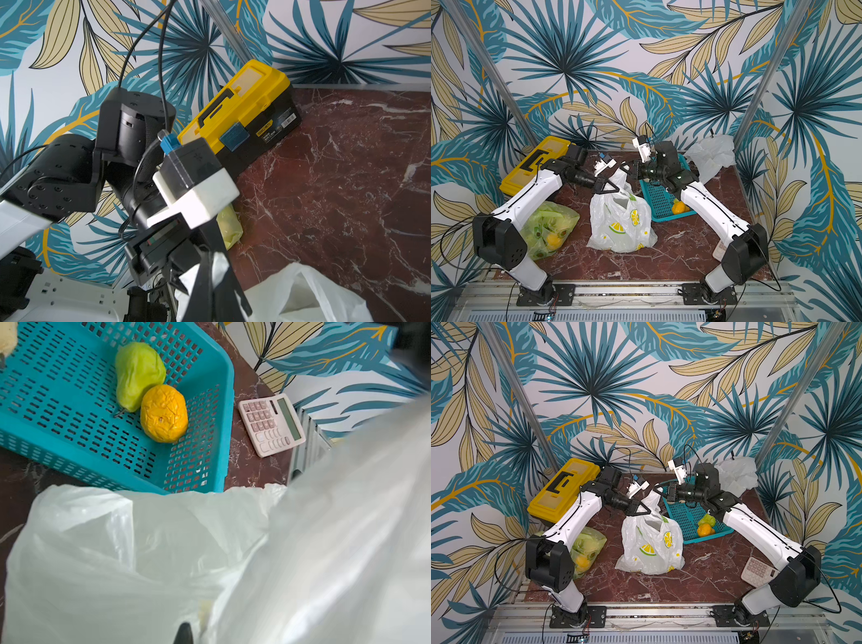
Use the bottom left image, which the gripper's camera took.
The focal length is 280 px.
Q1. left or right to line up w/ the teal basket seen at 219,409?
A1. Right, no doubt.

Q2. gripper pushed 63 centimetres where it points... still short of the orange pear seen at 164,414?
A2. no

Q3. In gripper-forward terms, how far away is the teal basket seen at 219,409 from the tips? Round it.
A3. 12 inches ahead.

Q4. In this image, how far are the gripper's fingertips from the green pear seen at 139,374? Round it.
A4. I estimate 13 inches.

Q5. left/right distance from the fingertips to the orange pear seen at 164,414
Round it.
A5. Close to 2 inches left.

